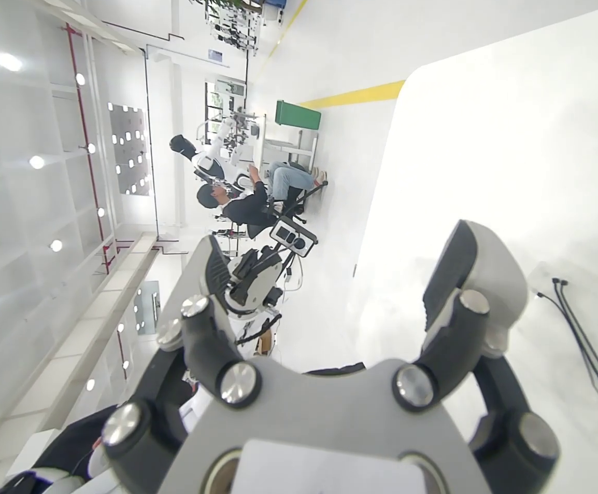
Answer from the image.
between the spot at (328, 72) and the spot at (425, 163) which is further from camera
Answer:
The spot at (328, 72)
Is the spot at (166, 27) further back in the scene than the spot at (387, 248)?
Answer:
Yes
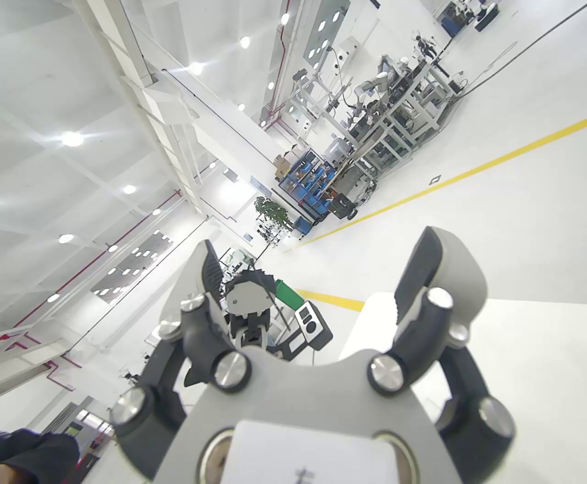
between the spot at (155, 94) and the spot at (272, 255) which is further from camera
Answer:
The spot at (272, 255)
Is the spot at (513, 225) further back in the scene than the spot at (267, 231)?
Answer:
No
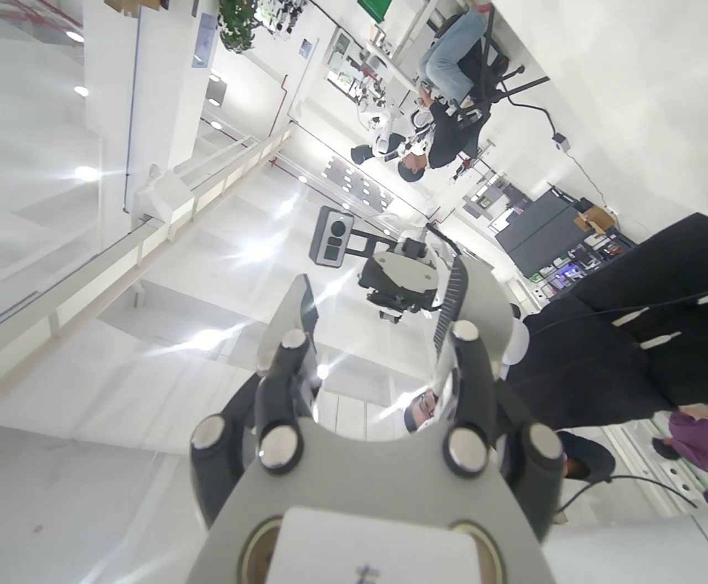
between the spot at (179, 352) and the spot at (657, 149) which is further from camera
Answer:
The spot at (179, 352)
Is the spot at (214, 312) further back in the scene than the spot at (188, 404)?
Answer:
Yes
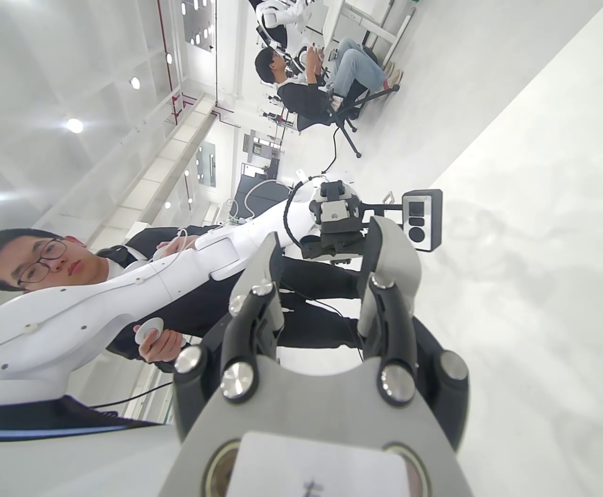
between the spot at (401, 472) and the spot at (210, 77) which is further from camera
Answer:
The spot at (210, 77)
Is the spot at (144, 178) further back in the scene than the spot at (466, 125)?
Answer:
Yes
